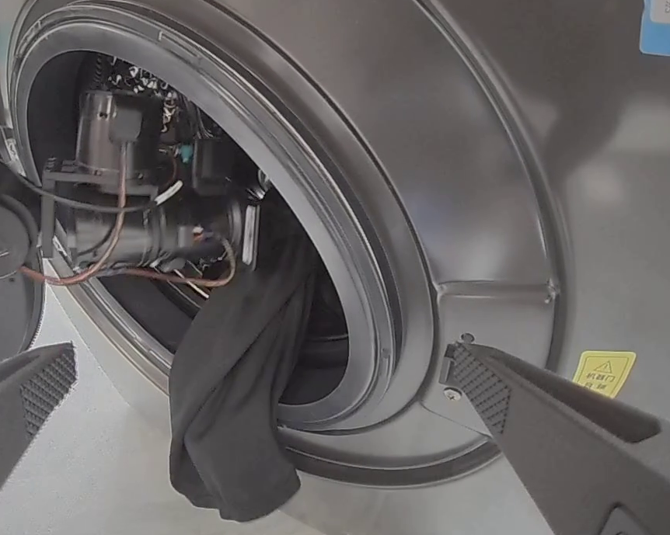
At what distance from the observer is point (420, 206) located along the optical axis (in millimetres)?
133

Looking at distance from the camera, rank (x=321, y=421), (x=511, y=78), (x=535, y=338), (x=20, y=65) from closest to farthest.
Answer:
(x=511, y=78)
(x=535, y=338)
(x=20, y=65)
(x=321, y=421)

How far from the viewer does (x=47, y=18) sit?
0.145 m

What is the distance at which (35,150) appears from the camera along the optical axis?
0.254 meters

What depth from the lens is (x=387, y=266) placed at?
0.161 m

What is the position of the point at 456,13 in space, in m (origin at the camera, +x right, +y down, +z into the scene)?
(0.032, -0.058, 0.083)

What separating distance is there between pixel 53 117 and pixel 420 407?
12.41 inches

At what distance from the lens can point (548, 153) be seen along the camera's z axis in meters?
0.099

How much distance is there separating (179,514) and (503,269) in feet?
2.014

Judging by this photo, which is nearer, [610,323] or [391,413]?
[610,323]

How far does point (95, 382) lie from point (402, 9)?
841 mm

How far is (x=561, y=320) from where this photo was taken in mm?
134

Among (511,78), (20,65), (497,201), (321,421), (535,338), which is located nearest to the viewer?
(511,78)

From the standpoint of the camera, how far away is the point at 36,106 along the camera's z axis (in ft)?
0.721

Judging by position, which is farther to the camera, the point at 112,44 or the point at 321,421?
the point at 321,421

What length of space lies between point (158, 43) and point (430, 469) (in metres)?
0.279

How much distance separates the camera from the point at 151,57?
133 mm

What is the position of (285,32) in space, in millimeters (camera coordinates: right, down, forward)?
(-13, -69, 106)

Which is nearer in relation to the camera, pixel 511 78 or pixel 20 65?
pixel 511 78

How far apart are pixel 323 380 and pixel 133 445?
1.641ft

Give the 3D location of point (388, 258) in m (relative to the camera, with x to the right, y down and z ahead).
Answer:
(0.020, -0.003, 0.158)

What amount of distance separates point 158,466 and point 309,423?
1.453ft

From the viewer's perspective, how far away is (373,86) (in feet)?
0.355
